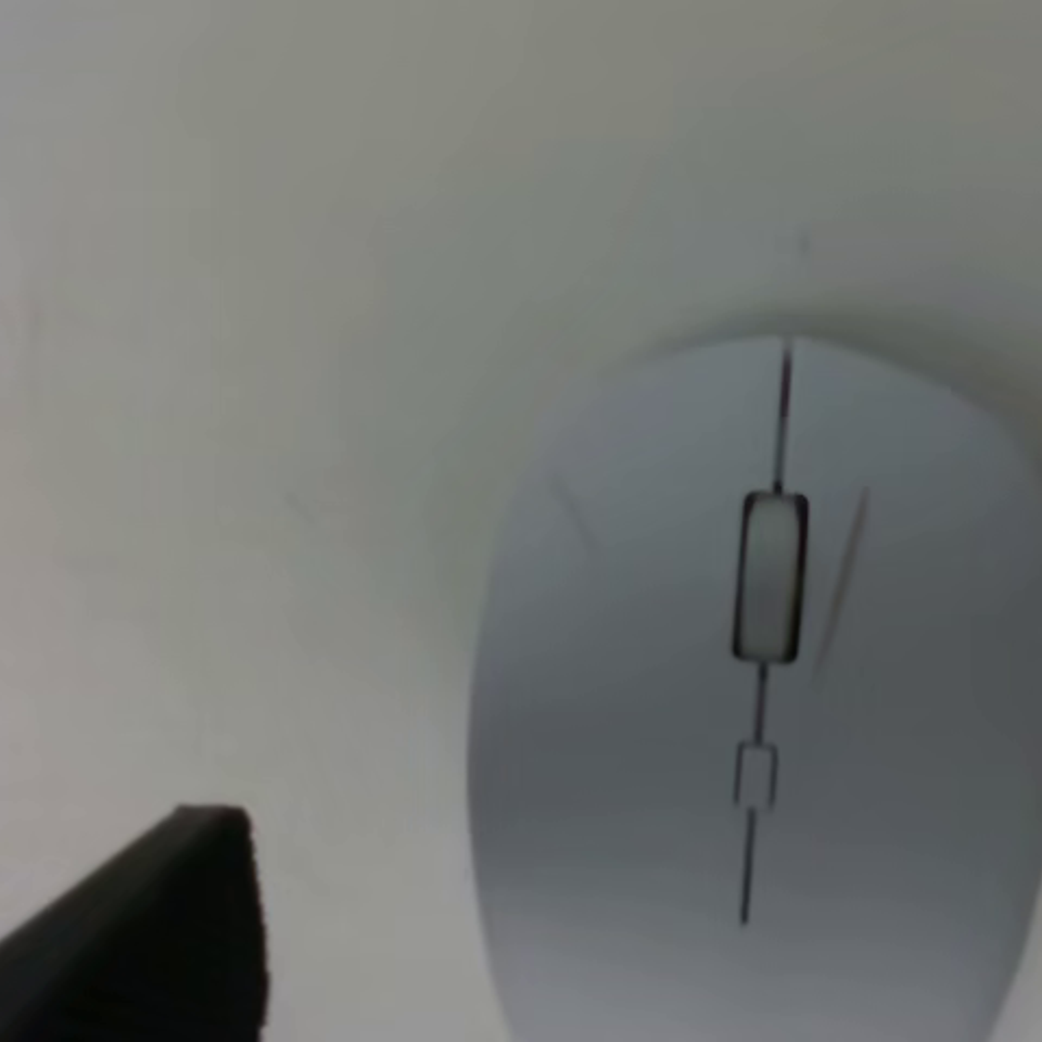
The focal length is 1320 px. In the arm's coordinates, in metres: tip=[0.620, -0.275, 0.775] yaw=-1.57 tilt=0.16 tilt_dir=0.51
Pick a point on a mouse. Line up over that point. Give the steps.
Mouse: pixel (763, 695)
Spot straight below the gripper: (708, 796)
Offset right in the image ≈ 0.005 m
Offset up in the image ≈ 0.011 m
Image right, in the arm's axes = (cos(yaw), sin(yaw)) = (cos(-1.57), sin(-1.57)) = (0.001, -1.000)
Image up, in the arm's axes = (-sin(yaw), cos(yaw)) = (1.000, 0.001)
Move = offset right × image right + offset up × image up = 0.005 × (0.001, -1.000) + 0.011 × (1.000, 0.001) = (0.011, -0.005) m
Goal = tip + move = (0.620, -0.275) + (0.011, -0.005) = (0.631, -0.280) m
Length of the move = √(0.011² + (-0.005)²) = 0.012 m
Lined up to begin with (within 0.02 m)? 0.012 < 0.02, so yes
